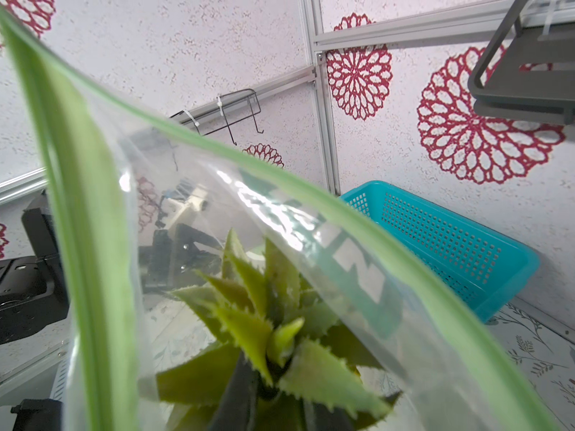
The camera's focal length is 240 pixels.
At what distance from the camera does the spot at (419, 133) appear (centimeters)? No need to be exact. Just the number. 50
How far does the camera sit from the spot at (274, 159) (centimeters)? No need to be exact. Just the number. 71
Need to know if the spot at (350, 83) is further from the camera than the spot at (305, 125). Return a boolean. false
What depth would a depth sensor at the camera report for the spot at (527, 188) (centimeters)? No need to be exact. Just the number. 39
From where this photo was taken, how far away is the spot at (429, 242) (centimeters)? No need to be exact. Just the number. 55
